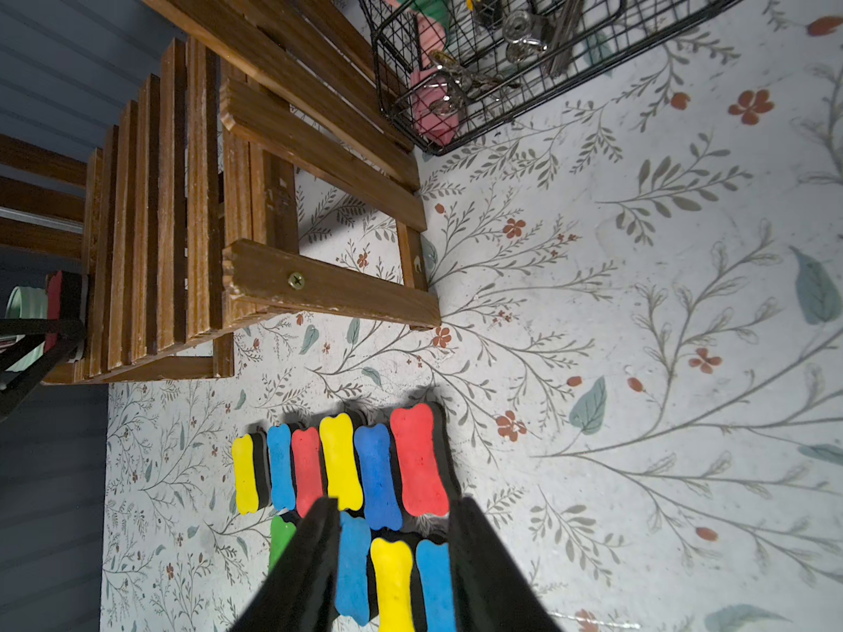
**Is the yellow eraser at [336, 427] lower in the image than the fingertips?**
no

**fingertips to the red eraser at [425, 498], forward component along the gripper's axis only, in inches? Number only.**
4.2

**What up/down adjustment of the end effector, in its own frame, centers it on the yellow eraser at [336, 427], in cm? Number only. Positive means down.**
13.1

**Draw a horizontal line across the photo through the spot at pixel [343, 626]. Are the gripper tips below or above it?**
above

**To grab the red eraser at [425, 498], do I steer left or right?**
right

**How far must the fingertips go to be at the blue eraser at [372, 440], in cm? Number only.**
19.1

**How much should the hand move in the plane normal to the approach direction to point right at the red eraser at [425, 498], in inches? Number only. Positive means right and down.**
[0.7, 5.2]

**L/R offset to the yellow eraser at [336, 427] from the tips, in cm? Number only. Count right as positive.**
-5.3

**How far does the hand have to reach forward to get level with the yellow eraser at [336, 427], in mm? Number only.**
169

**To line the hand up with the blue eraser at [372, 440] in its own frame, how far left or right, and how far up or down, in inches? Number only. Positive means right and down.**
[-0.8, 4.8]

